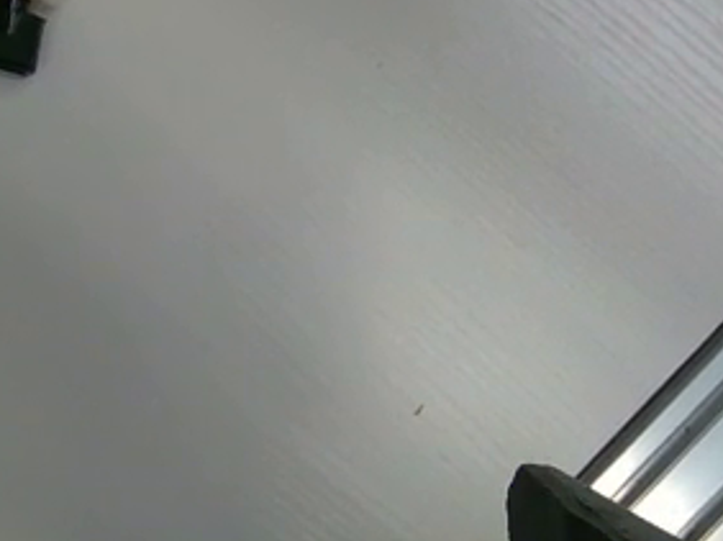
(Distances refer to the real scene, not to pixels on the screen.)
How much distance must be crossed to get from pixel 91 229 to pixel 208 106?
66 millimetres

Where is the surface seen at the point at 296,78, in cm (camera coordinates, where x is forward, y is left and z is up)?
(39.1, 2.6, 7.3)

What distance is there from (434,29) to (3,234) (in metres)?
0.183

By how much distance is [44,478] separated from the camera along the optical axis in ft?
1.273

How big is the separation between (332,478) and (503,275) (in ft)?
0.341

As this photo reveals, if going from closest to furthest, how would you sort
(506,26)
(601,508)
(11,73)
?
(601,508)
(11,73)
(506,26)

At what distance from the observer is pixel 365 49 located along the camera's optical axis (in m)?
0.393

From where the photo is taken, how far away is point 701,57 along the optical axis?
15.89 inches

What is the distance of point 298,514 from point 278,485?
0.047 ft

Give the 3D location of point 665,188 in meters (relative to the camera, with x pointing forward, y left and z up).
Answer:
(0.404, -0.114, 0.030)

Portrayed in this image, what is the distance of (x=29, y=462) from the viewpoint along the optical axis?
387 millimetres

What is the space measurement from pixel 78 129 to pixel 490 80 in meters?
0.159

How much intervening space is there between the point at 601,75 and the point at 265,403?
0.178m

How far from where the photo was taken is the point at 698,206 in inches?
15.98

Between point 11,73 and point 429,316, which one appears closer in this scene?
point 11,73

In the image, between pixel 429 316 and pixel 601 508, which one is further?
pixel 429 316

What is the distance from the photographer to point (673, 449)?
40.9 cm

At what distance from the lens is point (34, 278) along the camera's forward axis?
0.385m

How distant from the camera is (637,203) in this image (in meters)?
0.404

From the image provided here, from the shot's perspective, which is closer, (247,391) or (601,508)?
(601,508)

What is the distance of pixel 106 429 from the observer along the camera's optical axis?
1.278 feet

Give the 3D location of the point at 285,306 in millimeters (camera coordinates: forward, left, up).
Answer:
(394, 30, -14)

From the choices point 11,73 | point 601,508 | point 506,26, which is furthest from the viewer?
point 506,26
